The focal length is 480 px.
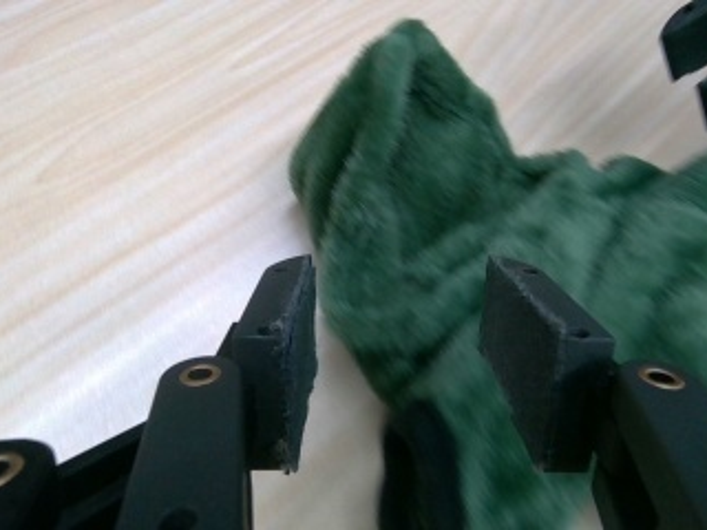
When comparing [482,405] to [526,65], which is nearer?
[482,405]

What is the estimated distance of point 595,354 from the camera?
0.234ft

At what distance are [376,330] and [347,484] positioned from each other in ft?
0.168

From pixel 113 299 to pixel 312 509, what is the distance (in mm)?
100

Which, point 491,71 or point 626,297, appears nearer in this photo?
point 626,297

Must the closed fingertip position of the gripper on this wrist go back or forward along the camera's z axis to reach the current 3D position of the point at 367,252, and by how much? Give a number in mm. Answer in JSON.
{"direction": "forward", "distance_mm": 43}

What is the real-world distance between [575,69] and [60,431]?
286mm

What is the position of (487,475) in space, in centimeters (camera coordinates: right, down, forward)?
(3.4, 5.4, 12.1)

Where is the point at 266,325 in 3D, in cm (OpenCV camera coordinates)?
(-1.4, 1.0, 7.7)

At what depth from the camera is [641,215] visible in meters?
0.156

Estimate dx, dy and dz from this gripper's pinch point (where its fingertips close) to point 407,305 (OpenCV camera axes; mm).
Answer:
(6, 5, 38)

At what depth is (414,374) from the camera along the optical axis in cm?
14.6

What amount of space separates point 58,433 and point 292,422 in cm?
11.3

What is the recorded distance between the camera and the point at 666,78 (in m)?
0.262

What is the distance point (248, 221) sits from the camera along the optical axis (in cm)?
19.3

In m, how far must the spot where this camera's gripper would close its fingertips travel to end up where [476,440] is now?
0.044

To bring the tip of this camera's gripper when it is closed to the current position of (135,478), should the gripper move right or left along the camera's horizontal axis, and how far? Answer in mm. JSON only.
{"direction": "left", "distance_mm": 34}

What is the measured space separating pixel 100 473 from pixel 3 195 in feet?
0.563

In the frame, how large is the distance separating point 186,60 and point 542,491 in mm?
230

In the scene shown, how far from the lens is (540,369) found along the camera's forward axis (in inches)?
3.07

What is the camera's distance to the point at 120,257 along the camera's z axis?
0.181 metres

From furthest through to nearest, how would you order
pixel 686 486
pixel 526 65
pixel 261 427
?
pixel 526 65, pixel 261 427, pixel 686 486

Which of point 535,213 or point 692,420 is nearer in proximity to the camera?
point 692,420

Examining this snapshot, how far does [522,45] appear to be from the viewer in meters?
0.262

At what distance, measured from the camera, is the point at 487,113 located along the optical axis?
0.178 metres

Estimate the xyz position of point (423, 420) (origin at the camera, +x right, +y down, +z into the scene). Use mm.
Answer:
(18, 39, 121)

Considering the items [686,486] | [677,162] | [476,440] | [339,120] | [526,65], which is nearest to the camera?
[686,486]
